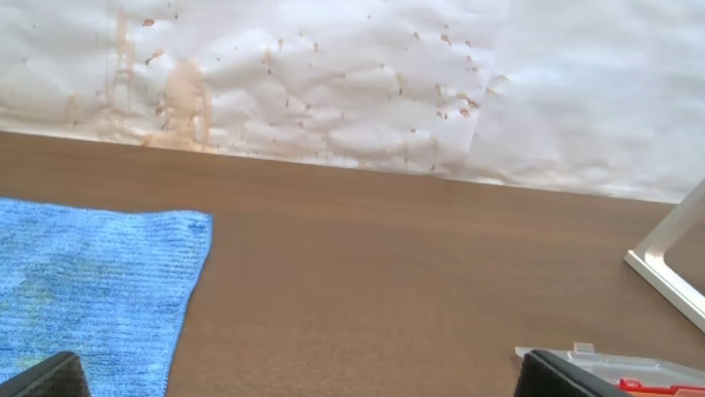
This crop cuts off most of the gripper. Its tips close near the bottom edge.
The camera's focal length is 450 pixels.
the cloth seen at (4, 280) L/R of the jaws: Left.
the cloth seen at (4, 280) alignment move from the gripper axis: 23.8 cm left, 12.7 cm down.
